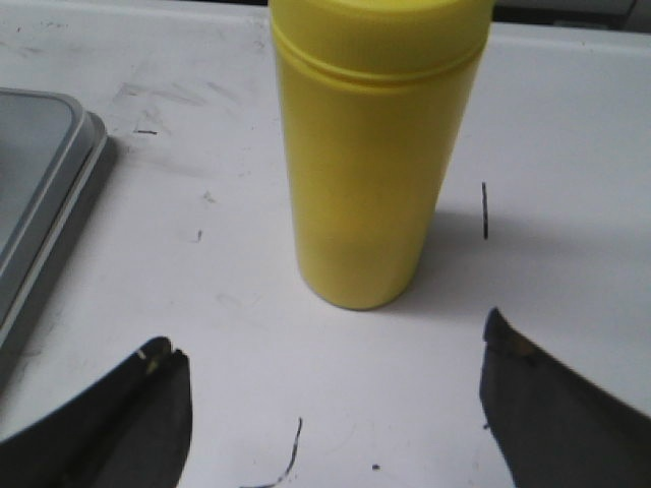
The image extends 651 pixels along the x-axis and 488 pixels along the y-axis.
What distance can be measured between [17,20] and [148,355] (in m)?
0.38

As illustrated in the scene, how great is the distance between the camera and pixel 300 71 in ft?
0.45

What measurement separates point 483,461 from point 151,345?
167mm

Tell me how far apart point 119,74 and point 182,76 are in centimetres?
4.3

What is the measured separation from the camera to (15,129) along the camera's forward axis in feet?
0.88

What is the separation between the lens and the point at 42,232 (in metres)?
0.25

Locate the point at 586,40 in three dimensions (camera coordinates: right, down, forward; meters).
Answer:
(0.188, -0.137, 0.360)

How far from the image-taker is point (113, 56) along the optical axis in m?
0.36

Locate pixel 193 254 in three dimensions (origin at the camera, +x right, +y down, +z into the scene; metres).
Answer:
(-0.069, 0.012, 0.269)

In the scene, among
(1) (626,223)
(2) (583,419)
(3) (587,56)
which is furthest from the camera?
(3) (587,56)

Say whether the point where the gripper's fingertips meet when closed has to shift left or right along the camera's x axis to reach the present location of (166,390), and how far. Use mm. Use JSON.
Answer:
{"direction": "left", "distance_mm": 34}

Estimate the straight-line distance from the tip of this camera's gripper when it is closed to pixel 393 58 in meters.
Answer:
0.08

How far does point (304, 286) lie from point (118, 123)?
6.56 inches

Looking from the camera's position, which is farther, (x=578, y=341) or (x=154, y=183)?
(x=154, y=183)

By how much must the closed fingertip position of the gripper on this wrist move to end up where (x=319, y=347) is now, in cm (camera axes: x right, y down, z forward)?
(-0.4, 2.4, 12.5)

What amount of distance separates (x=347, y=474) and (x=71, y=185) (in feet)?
0.65

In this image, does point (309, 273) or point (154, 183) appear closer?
point (309, 273)

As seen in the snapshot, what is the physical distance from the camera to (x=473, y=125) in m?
0.32

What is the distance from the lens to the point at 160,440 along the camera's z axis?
99 millimetres

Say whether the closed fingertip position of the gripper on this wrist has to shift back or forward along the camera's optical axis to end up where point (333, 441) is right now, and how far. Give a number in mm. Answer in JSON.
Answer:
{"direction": "forward", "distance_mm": 102}

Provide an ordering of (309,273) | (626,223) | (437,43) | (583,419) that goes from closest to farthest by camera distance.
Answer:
(583,419), (437,43), (309,273), (626,223)

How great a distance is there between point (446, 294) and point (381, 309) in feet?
0.11

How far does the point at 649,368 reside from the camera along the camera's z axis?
0.23 meters

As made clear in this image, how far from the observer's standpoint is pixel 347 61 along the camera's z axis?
0.13 meters

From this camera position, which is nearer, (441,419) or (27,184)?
(441,419)

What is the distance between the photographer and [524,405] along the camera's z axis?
93mm

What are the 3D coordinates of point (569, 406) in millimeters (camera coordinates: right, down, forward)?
(39, 27, 79)
